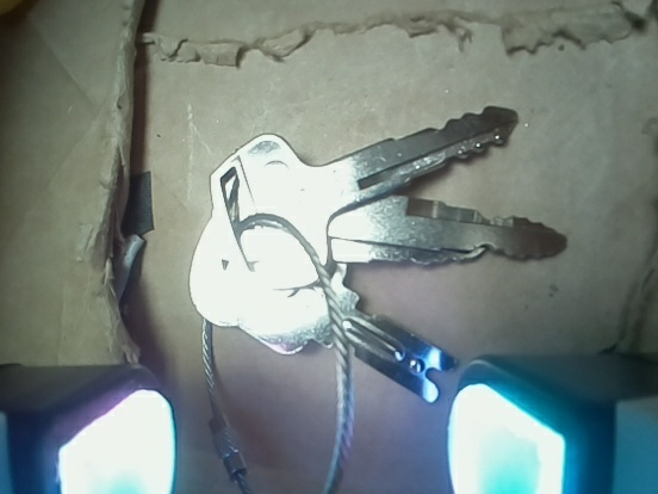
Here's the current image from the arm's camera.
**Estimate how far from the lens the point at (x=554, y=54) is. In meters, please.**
0.068

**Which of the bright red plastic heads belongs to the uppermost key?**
None does, as the uppermost key has a silver metal head rather than a red plastic one.

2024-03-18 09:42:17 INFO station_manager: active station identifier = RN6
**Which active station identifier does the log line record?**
The log line records the active station identifier as RN6.

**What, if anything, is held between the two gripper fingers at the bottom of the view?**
Nothing is firmly gripped.

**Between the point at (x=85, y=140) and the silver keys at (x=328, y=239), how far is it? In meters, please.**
0.068

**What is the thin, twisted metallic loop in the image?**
A wire cable key ring.

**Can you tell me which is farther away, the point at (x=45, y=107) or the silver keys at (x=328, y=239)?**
point at (x=45, y=107)

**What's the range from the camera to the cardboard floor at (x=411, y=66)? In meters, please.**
0.075

